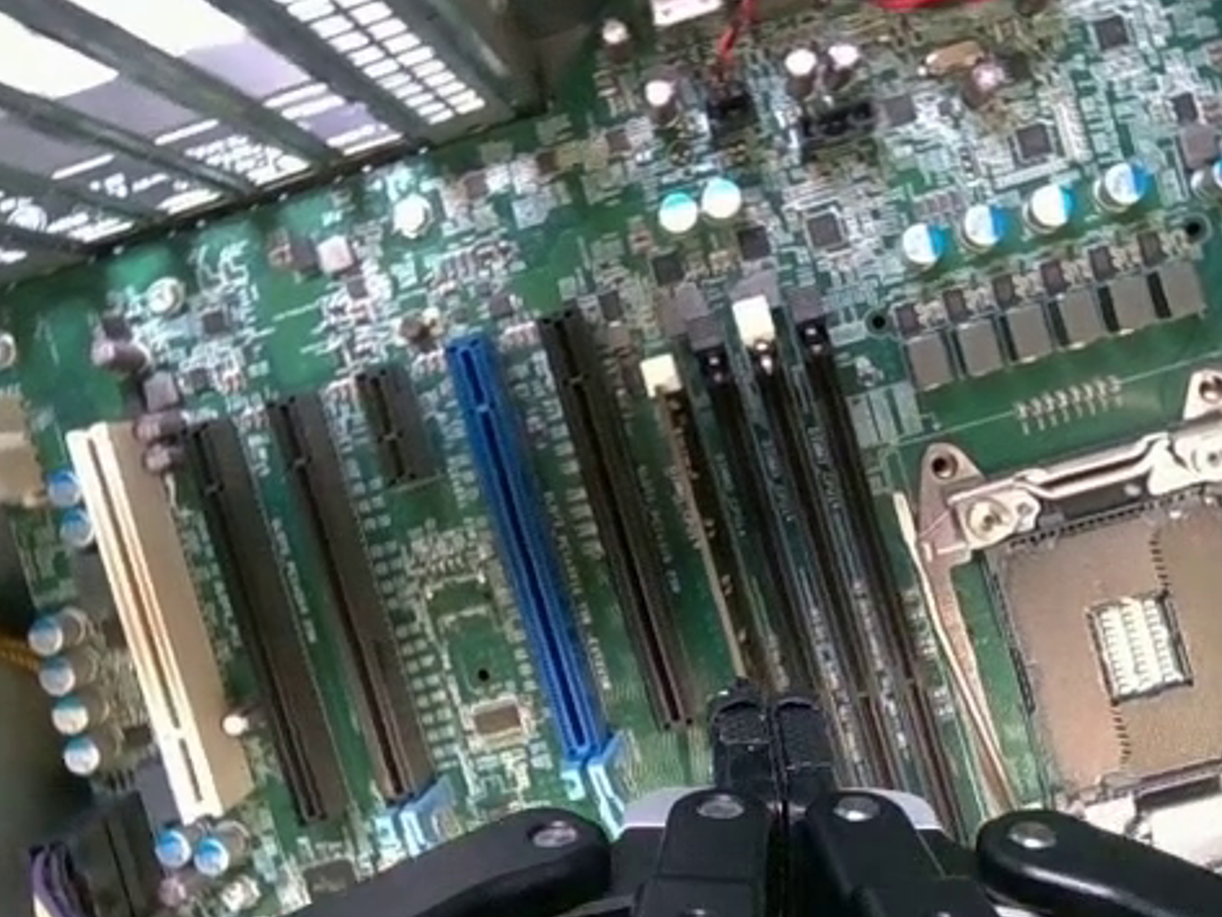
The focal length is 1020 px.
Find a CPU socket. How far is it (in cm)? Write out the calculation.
Location: (1140, 648)
Edges: (1095, 451), (1204, 824)
Size in the image = √((1204 − 1095)² + (824 − 451)²) = 389 px
Real size ≈ 7.9 cm
Depth = focal length × real size ÷ size in the image = 1020 × 7.9 ÷ 389 = 20.7 cm
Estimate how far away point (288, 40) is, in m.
0.15
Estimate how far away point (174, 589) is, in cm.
21.7
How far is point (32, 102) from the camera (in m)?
0.15
